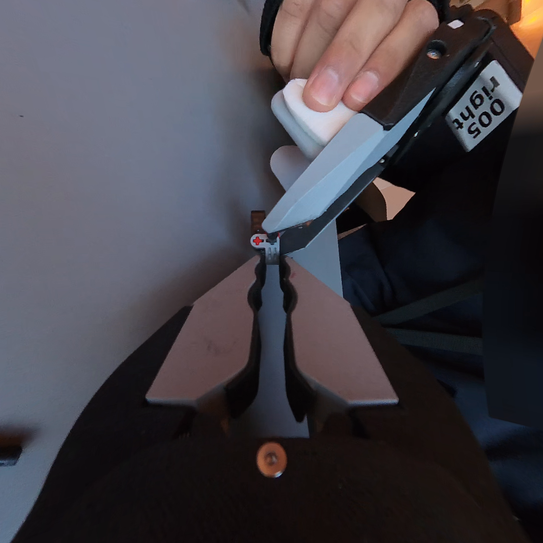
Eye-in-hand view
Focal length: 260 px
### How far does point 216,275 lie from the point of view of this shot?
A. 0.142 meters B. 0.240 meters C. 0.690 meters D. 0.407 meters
A

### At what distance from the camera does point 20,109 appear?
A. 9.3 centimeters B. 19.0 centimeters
A

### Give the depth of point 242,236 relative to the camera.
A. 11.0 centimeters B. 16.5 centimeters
B

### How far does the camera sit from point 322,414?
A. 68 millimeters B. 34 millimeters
A

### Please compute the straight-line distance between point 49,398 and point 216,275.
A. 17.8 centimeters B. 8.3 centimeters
B

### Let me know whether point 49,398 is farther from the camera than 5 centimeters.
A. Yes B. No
A

